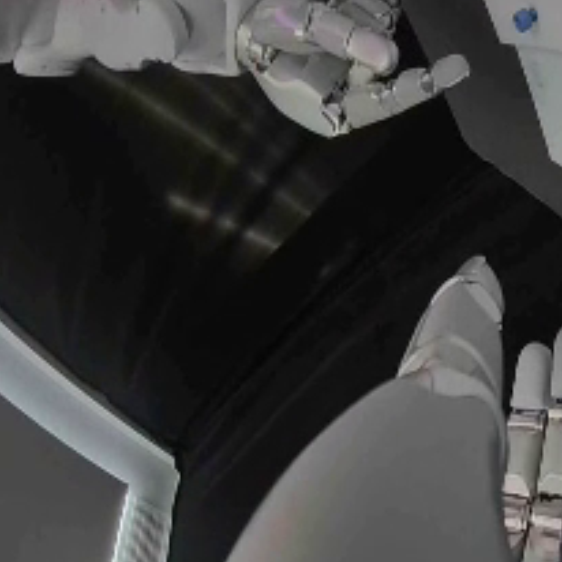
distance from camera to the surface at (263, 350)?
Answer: roughly 160.5 cm
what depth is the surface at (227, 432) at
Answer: roughly 149.6 cm
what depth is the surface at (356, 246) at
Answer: roughly 129.3 cm
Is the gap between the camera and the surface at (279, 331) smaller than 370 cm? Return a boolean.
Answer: true
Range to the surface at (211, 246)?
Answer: roughly 139.5 cm
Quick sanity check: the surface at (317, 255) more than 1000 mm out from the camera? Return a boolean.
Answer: true
